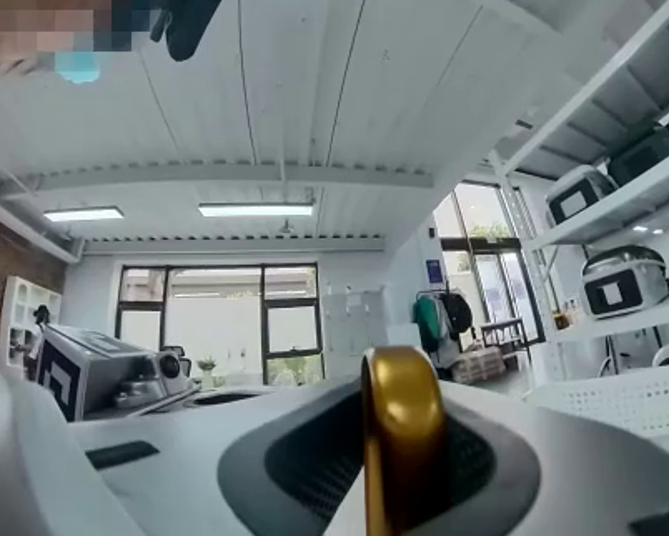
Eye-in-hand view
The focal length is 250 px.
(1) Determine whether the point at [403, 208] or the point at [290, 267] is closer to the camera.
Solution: Looks like the point at [403, 208].
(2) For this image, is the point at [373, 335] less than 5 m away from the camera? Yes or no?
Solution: yes
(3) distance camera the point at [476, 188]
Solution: The depth is 4.57 m.
